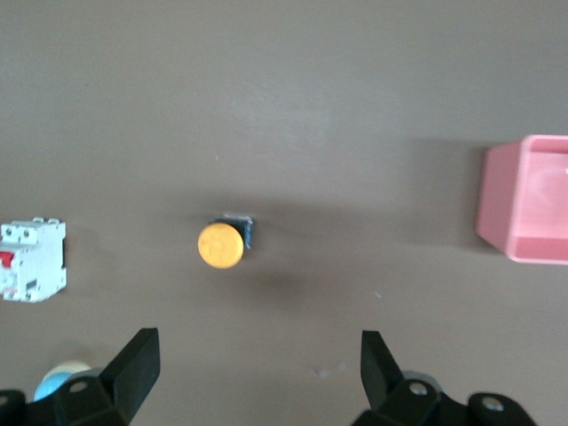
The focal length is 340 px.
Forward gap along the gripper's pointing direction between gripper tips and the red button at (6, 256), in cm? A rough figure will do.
15 cm more.
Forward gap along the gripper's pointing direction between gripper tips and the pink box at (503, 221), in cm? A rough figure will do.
15 cm more.
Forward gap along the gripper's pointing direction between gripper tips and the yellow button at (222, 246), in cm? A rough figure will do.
14 cm more.
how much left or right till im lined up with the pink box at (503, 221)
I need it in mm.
Close to 211 mm right.
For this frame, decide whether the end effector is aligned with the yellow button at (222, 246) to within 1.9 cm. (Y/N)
N.
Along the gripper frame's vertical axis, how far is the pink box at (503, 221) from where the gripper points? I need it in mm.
You'd move 36 mm up.
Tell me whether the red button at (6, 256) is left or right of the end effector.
Left, that's it.
